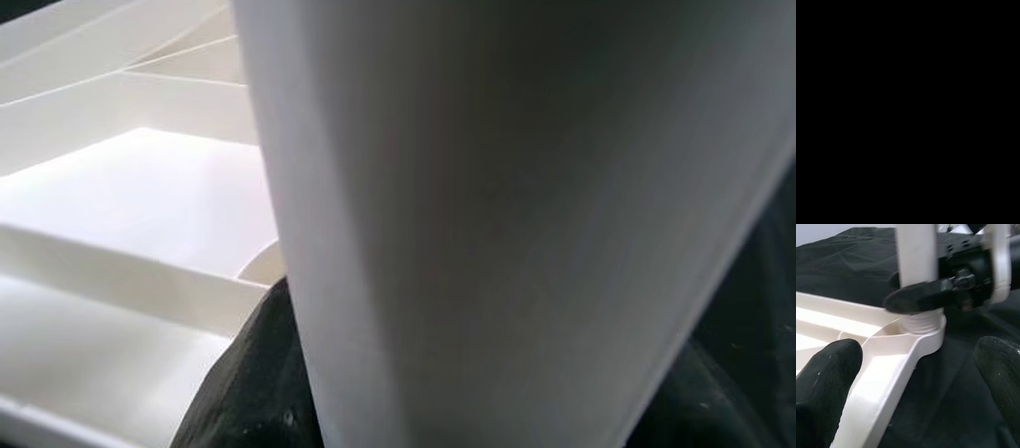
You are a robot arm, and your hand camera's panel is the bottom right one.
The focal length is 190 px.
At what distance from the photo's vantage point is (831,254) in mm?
456

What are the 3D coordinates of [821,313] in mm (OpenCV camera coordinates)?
(-115, -30, 250)

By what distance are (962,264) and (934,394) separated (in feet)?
0.396

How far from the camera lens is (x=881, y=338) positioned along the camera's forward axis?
0.193m

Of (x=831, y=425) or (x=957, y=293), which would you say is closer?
(x=831, y=425)

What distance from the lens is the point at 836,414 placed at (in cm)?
7.0

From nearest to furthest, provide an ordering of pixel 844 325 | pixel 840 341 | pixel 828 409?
1. pixel 828 409
2. pixel 840 341
3. pixel 844 325

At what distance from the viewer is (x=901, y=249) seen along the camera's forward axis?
16.4cm

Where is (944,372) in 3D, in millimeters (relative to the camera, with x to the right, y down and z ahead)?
(37, 37, 198)

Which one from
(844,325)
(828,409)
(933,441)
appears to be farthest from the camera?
(844,325)

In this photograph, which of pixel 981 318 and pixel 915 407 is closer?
pixel 915 407

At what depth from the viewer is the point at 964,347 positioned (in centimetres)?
21.9

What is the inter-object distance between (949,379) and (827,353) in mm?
143

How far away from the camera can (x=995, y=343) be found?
8.3 centimetres

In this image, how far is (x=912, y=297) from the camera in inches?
6.54

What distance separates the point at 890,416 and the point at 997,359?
0.366 feet

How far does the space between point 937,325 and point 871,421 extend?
0.355 feet

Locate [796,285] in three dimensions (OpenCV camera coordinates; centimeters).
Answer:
(-20.4, -9.2, 33.8)

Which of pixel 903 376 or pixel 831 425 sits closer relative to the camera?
pixel 831 425

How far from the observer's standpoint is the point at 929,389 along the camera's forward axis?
186 mm

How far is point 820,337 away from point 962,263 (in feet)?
0.587

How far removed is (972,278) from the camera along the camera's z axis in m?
0.159

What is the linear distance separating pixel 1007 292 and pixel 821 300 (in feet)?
0.706
